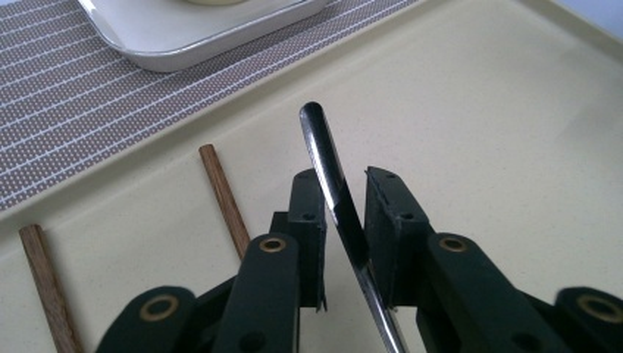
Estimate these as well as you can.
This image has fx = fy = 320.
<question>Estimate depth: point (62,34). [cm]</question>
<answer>It's roughly 18.0 centimetres from the lens.</answer>
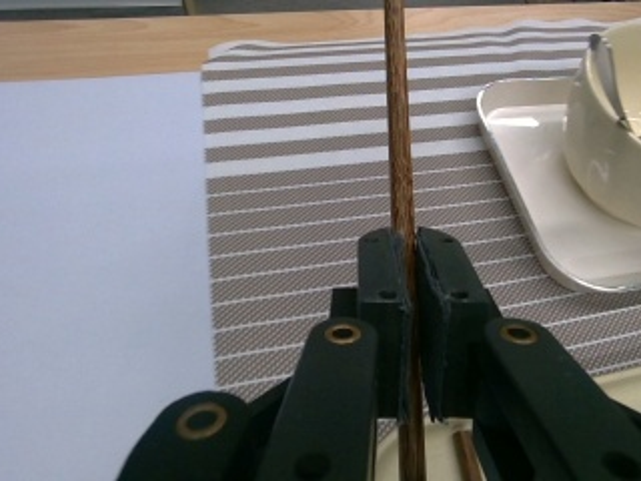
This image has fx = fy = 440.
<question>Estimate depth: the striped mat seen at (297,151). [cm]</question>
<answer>It's roughly 25.8 centimetres from the lens.</answer>
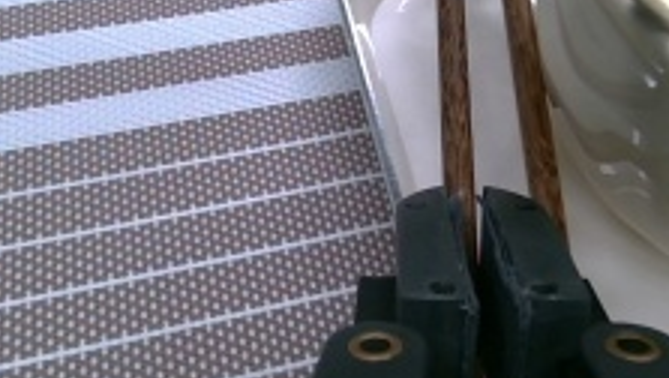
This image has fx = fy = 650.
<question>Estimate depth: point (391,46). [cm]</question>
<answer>It's roughly 16.6 centimetres from the lens.</answer>
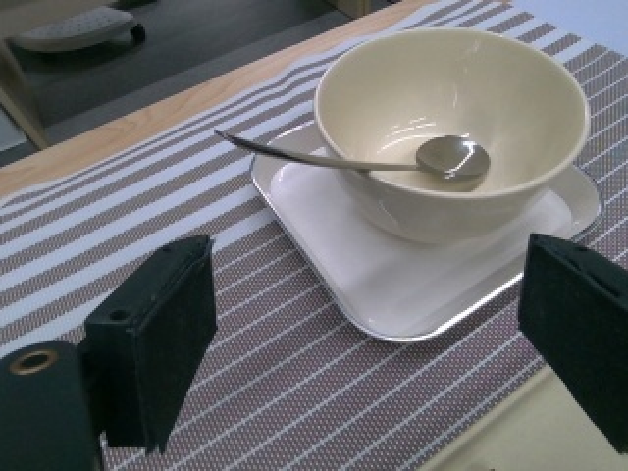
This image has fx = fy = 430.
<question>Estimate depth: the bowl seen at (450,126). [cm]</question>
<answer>It's roughly 24.6 centimetres from the lens.</answer>
